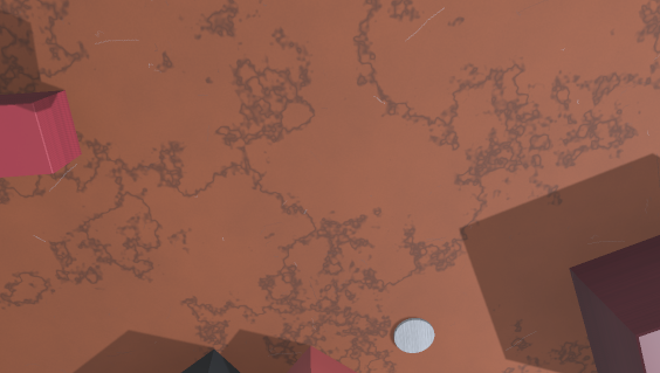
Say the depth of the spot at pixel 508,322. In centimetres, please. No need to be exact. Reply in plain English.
From the lens, the spot at pixel 508,322 is about 27cm away.
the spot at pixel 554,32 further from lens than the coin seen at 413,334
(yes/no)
No
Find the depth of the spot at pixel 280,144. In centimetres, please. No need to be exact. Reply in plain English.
From where the picture was taken, the spot at pixel 280,144 is about 23cm away.
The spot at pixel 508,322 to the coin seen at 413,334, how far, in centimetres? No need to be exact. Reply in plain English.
distance from the spot at pixel 508,322 to the coin seen at 413,334 is roughly 5cm
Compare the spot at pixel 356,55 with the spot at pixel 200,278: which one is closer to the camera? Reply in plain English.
Of the spot at pixel 356,55 and the spot at pixel 200,278, the shallower in depth is the spot at pixel 356,55.
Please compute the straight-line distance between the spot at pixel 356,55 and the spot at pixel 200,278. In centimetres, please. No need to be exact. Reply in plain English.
Between the spot at pixel 356,55 and the spot at pixel 200,278, the distance is 13cm.
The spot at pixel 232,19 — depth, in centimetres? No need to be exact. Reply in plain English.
Along the camera's viewing axis, the spot at pixel 232,19 is 21cm out.
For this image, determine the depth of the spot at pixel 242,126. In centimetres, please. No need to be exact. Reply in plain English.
From where the picture was taken, the spot at pixel 242,126 is about 23cm away.
